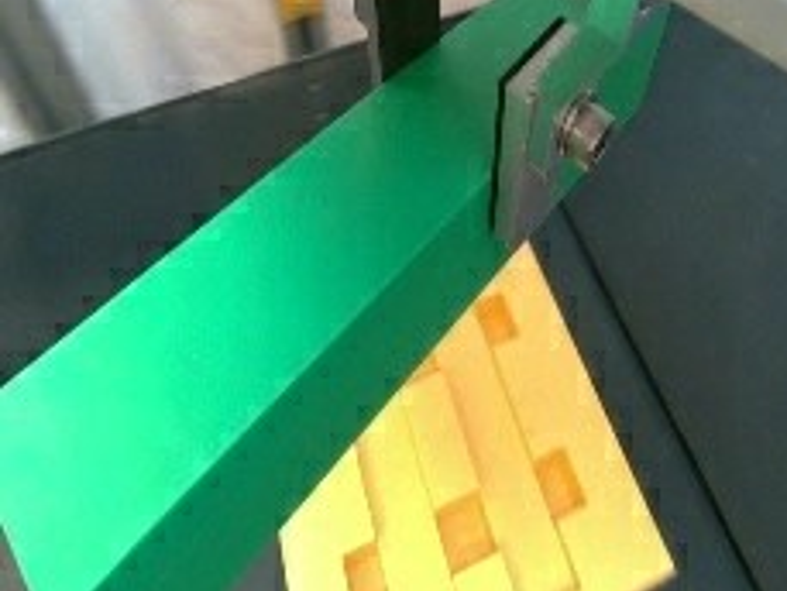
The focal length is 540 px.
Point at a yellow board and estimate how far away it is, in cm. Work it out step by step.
Location: (493, 513)
Opposite edges: (287, 567), (607, 422)
Size in pixels = √((607 − 287)² + (567 − 422)²) = 351 px
Actual size ≈ 22.5 cm
Depth = focal length × actual size ÷ size in pixels = 540 × 22.5 ÷ 351 = 34.6 cm
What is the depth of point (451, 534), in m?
0.365
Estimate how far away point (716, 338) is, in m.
0.408
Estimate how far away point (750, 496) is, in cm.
37.9
